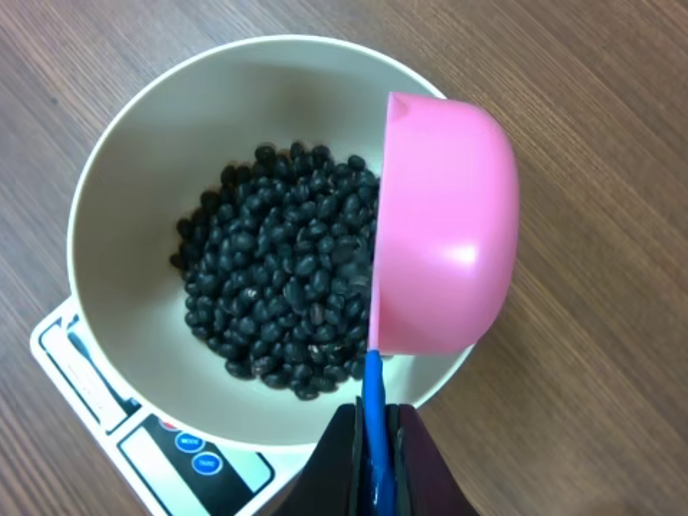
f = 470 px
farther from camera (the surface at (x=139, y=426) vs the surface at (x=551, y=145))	surface at (x=551, y=145)
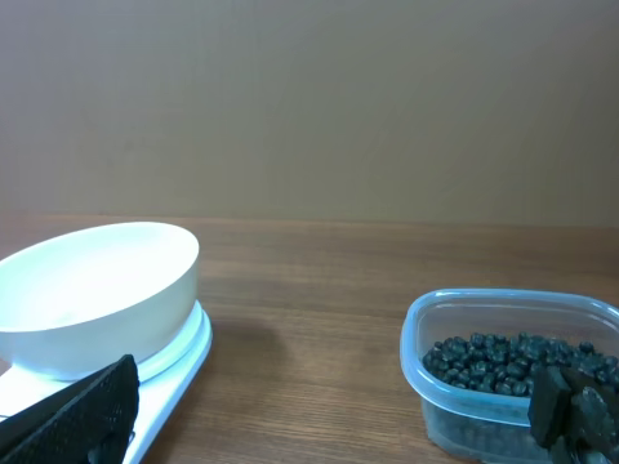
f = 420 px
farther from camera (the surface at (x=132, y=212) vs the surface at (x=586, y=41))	surface at (x=132, y=212)
